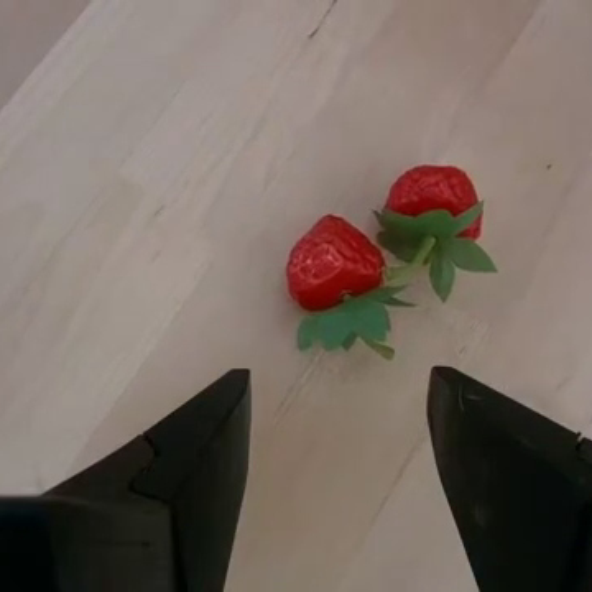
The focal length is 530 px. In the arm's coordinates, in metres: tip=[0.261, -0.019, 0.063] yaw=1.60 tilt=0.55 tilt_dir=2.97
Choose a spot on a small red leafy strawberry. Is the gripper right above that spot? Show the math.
Small red leafy strawberry: pixel (336, 263)
Spot straight below the gripper: (284, 398)
Error right in the image ~ 0.012 m
Error up in the image ~ 0.040 m
Image right, in the arm's axes = (cos(yaw), sin(yaw)) = (cos(1.60), sin(1.60)) = (-0.029, 1.000)
Image up, in the arm's axes = (-sin(yaw), cos(yaw)) = (-1.000, -0.029)
Move = error right * image right + error up * image up = 0.012 * (-0.029, 1.000) + 0.040 * (-1.000, -0.029) = (-0.040, 0.011) m
New position = tip + move = (0.261, -0.019) + (-0.040, 0.011) = (0.221, -0.008) m
Distance to move = sqrt((-0.040)**2 + 0.011**2) = 0.041 m
Lined up (within 0.02 m)? 0.041 >= 0.02, so no
